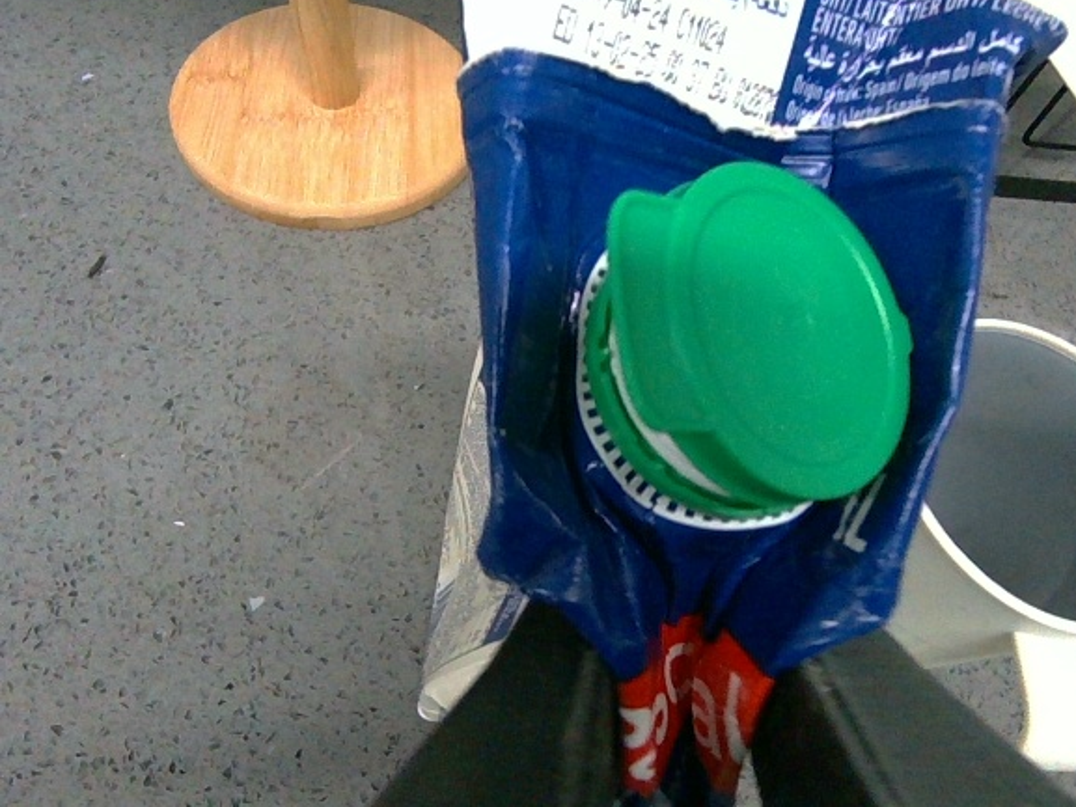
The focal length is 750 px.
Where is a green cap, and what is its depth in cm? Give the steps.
Pixel: (748, 341)
Opposite edges: (701, 175), (789, 506)
Apparent size = sqrt((789 - 701)**2 + (506 - 175)**2) = 342 px
Actual size ~ 2.7 cm
Depth = focal length * actual size / apparent size = 750 * 2.7 / 342 = 5.9 cm
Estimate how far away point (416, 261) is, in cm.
29.7
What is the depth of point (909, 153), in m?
0.072
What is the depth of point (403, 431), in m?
0.258
